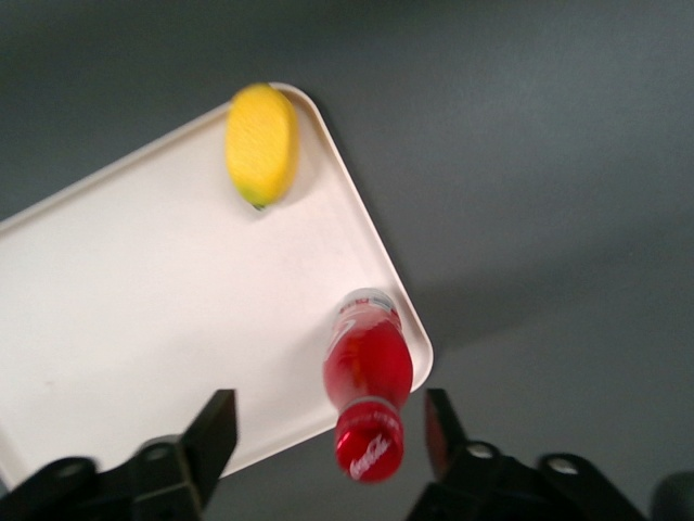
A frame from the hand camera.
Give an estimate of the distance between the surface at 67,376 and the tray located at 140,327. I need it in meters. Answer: Somewhere around 0.08 m.
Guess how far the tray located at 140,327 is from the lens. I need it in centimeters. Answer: It's about 35 cm away.
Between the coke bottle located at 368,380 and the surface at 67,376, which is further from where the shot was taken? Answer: the surface at 67,376
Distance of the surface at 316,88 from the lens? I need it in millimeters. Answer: Estimated at 323 mm.
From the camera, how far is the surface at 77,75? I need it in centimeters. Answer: Somewhere near 32 cm.
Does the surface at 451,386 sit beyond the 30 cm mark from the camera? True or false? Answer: True.
